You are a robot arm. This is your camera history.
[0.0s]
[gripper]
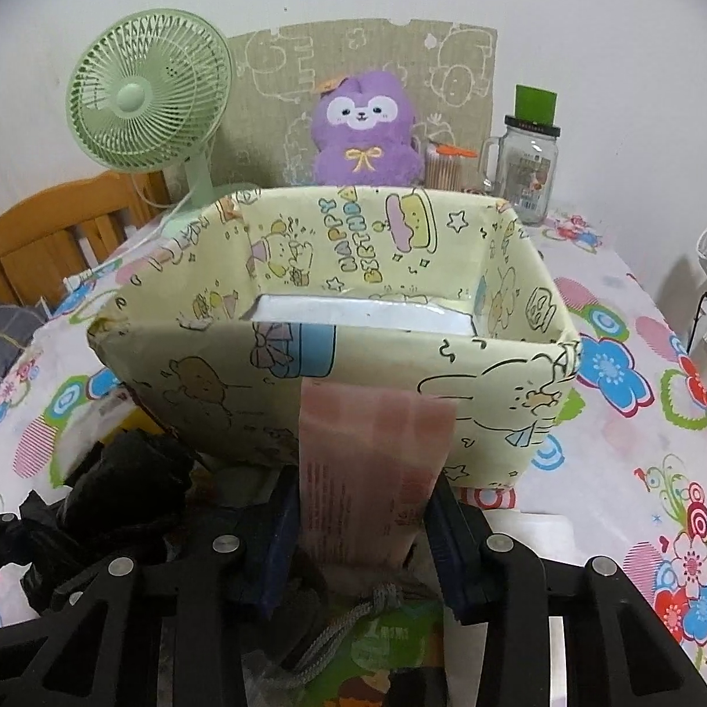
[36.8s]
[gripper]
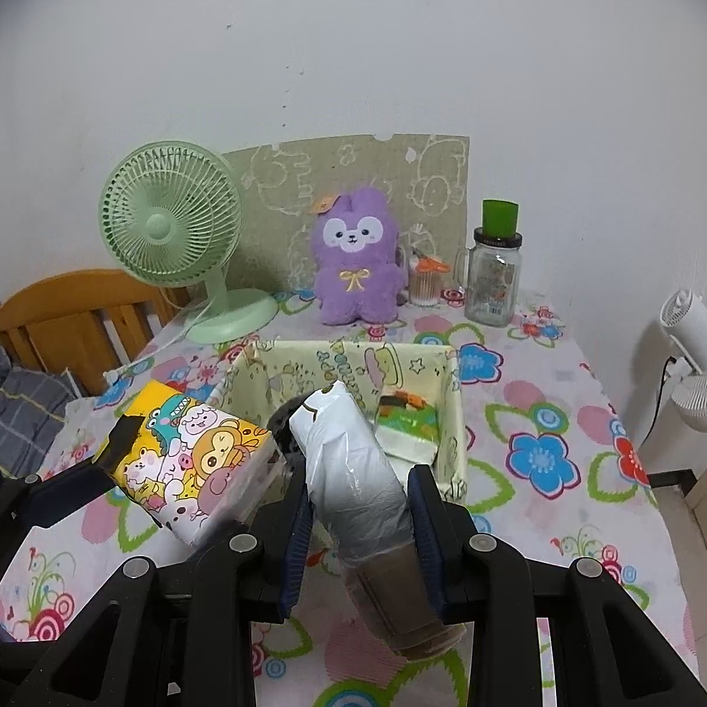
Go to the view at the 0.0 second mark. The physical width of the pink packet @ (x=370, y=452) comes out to 1.5 inches.
